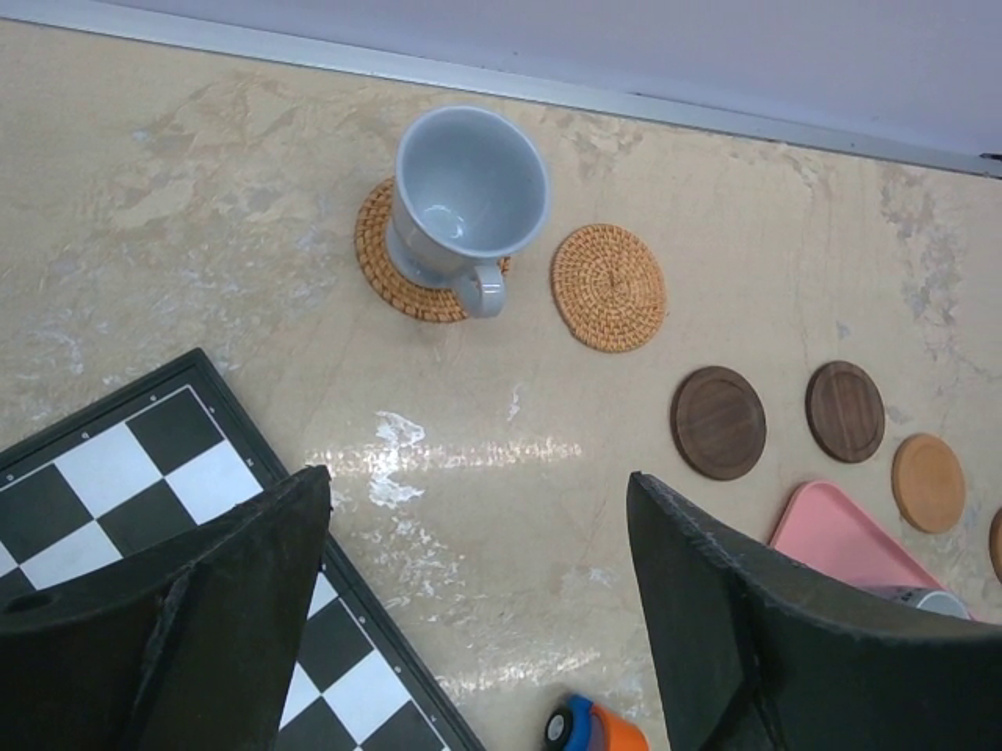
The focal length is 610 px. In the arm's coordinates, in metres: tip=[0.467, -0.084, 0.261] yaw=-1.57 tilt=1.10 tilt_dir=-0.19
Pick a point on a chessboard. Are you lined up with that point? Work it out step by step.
Chessboard: at (168, 452)
Where the gripper would land if it went straight down: (353, 502)
Error right in the image ≈ -0.100 m
Error up in the image ≈ 0.024 m
Image right, in the arm's axes = (cos(yaw), sin(yaw)) = (cos(-1.57), sin(-1.57)) = (0.001, -1.000)
Image up, in the arm's axes = (-sin(yaw), cos(yaw)) = (1.000, 0.001)
Move = error right × image right + error up × image up = -0.100 × (0.001, -1.000) + 0.024 × (1.000, 0.001) = (0.024, 0.100) m
Target = tip + move = (0.467, -0.084) + (0.024, 0.100) = (0.491, 0.016) m
Distance to move = √(0.024² + 0.100²) = 0.103 m
Lined up (within 0.02 m)? 0.103 ≥ 0.02, so no
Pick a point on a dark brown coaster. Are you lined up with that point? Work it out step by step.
Dark brown coaster: at (717, 415)
Where the gripper would land if it went straight down: (353, 502)
Error right in the image ≈ 0.274 m
Error up in the image ≈ 0.068 m
Image right, in the arm's axes = (cos(yaw), sin(yaw)) = (cos(-1.57), sin(-1.57)) = (0.001, -1.000)
Image up, in the arm's axes = (-sin(yaw), cos(yaw)) = (1.000, 0.001)
Move = error right × image right + error up × image up = 0.274 × (0.001, -1.000) + 0.068 × (1.000, 0.001) = (0.068, -0.274) m
Target = tip + move = (0.467, -0.084) + (0.068, -0.274) = (0.535, -0.358) m
Distance to move = √(0.068² + (-0.274)²) = 0.282 m
Lined up (within 0.02 m)? 0.282 ≥ 0.02, so no
